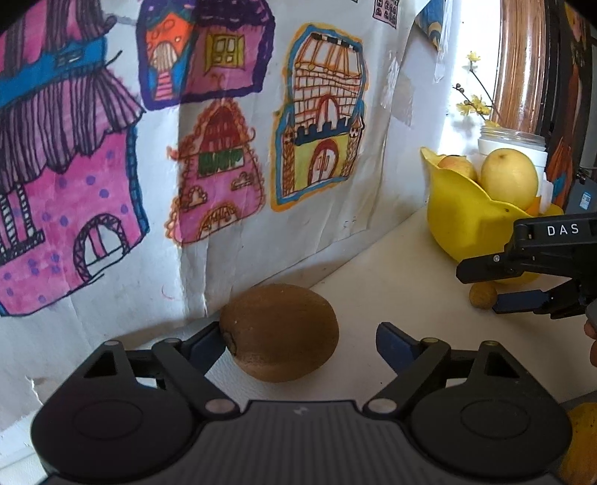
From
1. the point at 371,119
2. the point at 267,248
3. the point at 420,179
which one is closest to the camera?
the point at 267,248

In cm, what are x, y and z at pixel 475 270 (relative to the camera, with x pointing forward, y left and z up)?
(17.4, -12.7, -0.9)

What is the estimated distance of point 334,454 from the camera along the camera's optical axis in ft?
0.138

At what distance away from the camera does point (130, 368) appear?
0.071 metres

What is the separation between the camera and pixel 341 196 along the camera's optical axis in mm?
191

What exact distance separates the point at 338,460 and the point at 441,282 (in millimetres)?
238

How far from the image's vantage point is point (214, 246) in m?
0.119

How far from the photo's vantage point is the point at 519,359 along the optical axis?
16.5 centimetres

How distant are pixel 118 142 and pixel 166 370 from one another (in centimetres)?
7.4

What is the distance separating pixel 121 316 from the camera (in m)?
0.094

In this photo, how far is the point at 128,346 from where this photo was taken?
0.332ft

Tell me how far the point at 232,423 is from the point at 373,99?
193 mm

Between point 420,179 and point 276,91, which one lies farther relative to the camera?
point 420,179

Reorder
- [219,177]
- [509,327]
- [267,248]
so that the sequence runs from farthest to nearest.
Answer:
[509,327], [267,248], [219,177]

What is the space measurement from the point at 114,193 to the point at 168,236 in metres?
0.029

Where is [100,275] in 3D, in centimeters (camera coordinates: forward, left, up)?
(8.3, 7.4, -0.7)

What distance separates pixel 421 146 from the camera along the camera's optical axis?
28.2 cm

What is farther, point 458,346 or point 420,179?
point 420,179

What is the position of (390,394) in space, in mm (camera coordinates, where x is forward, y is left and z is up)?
(63, -24, -36)

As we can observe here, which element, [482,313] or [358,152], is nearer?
[358,152]

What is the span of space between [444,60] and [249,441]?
389 mm

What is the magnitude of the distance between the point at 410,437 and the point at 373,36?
8.02 inches

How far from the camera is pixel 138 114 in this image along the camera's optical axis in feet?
0.227
